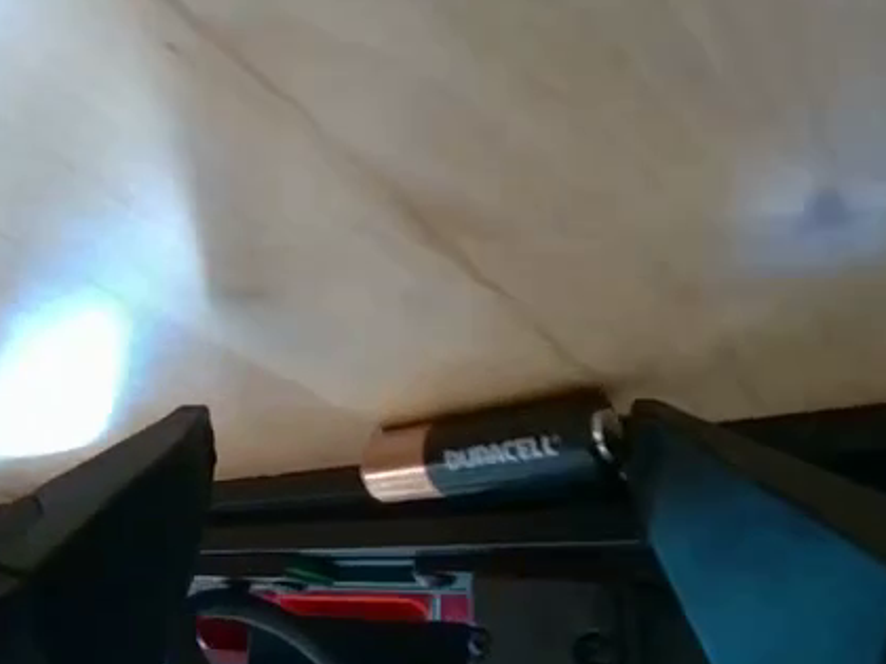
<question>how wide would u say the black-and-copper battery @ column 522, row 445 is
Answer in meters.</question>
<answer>0.014 meters</answer>
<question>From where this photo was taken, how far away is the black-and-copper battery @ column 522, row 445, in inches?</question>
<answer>4.6 inches</answer>
